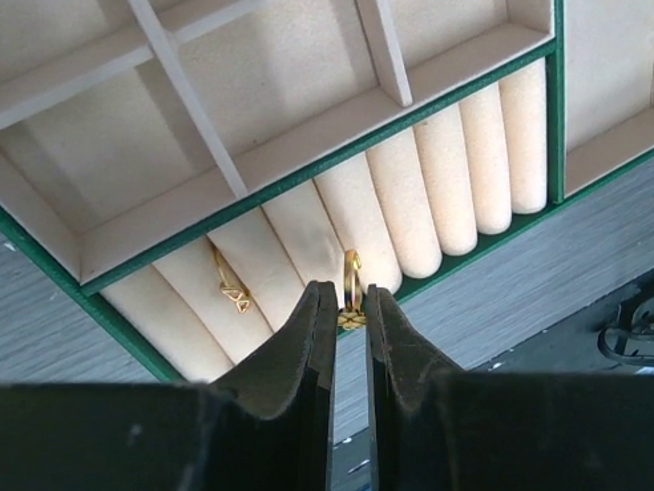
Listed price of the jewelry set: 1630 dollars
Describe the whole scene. A jewelry box with green edges and a cream lining sits at an angle on a grey, streaked surface, with open compartments and a row of padded ring rolls. One gold ring sits between the rolls on the left, and a black gripper holds another gold ring in front of them. Some dark items are partly visible at the lower right.
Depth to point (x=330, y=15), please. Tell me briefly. 5.2 inches from the camera.
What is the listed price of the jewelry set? 1630 dollars
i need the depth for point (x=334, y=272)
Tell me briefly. Maybe 6.6 inches.
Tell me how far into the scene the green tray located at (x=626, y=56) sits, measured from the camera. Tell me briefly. I'd estimate 7.2 inches.
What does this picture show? A dark gripper holds a gold ring over the padded ring rolls of a green-edged jewelry box, with another gold ring already in the rolls.
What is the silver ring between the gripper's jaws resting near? That ring is gold, not silver; it's near the padded rolls.
